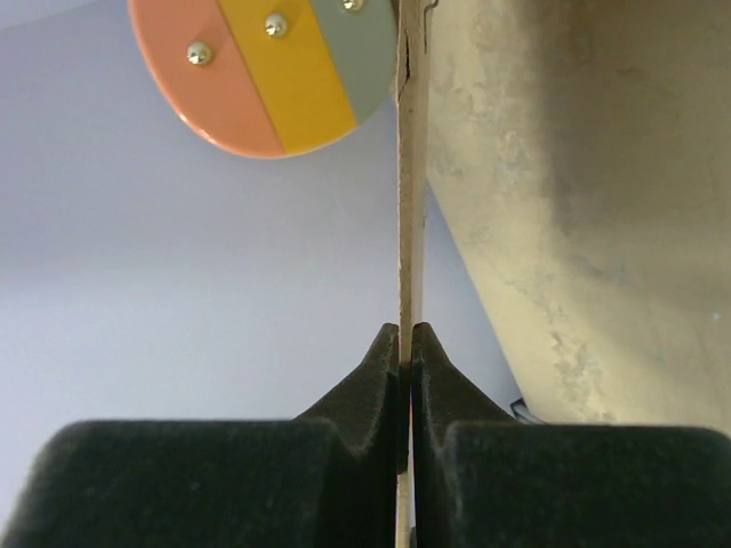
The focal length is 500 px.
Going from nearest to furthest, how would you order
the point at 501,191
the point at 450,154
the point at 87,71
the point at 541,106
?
the point at 541,106 < the point at 501,191 < the point at 450,154 < the point at 87,71

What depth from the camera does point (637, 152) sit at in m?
0.298

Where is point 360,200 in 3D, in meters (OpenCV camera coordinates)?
(-0.005, -0.102, 0.697)

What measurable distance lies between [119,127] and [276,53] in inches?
10.90

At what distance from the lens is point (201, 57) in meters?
0.462

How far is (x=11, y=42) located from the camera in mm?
616

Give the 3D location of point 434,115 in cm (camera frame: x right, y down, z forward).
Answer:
(7.9, -17.8, 55.7)

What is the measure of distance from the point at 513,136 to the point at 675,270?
0.181m

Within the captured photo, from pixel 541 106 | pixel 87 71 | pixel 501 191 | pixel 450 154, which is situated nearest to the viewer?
pixel 541 106

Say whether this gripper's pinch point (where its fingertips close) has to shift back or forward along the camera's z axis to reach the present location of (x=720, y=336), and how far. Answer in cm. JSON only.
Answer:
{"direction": "forward", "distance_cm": 15.1}

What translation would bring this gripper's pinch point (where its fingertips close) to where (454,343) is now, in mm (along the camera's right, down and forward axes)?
(122, 86, 590)

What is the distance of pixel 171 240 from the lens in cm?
66.2

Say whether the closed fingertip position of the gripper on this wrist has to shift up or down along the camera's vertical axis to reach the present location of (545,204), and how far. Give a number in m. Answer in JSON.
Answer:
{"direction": "up", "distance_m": 0.079}

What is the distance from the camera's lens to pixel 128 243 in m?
0.654

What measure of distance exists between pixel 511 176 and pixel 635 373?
21.1 cm

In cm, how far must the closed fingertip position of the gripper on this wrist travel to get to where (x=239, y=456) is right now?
11.7

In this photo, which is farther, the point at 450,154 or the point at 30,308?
the point at 30,308

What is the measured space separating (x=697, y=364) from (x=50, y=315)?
0.700 meters

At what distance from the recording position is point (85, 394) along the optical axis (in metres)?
0.660

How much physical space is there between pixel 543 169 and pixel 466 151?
5.38 inches

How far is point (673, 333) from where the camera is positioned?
0.342 m

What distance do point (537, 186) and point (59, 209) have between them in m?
0.564

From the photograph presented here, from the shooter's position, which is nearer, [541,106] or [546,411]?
[541,106]

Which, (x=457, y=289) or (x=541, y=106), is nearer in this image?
(x=541, y=106)

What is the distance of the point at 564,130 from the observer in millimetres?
356

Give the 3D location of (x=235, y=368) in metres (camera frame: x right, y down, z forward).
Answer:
(-0.174, 0.128, 0.689)

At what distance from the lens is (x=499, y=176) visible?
1.582 ft
